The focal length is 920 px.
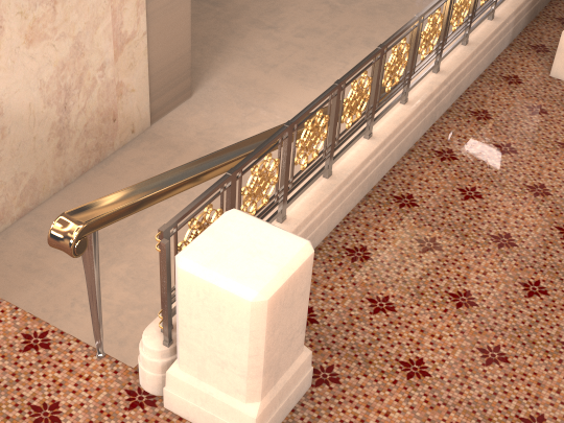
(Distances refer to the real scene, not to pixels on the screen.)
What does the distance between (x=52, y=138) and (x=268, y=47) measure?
4.06m

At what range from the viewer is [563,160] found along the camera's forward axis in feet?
17.6

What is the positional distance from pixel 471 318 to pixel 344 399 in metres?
0.82

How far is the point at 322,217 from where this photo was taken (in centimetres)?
453

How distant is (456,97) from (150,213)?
14.7 feet

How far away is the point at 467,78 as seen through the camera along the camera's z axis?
19.2 feet

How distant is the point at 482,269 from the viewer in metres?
4.54

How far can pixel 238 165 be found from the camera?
375 cm

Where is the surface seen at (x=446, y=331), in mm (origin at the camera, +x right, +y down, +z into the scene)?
(755, 551, 4178)

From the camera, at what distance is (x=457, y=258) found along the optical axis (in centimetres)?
460

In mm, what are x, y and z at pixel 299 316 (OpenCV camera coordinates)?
(66, 402, 3482)

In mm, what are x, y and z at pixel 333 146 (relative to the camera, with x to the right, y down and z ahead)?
(255, -315, 4541)

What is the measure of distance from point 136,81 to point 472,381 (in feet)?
23.1

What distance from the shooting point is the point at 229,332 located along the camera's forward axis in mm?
3277

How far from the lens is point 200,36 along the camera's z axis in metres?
12.6

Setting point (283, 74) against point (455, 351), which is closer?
point (455, 351)

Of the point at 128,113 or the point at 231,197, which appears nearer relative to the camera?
the point at 231,197

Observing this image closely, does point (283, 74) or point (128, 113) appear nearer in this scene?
point (128, 113)

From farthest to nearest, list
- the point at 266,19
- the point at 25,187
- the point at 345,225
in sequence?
the point at 266,19, the point at 25,187, the point at 345,225

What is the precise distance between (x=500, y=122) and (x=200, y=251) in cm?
295

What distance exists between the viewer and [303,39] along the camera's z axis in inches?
501

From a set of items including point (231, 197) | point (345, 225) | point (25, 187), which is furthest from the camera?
point (25, 187)

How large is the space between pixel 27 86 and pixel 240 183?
18.0 ft
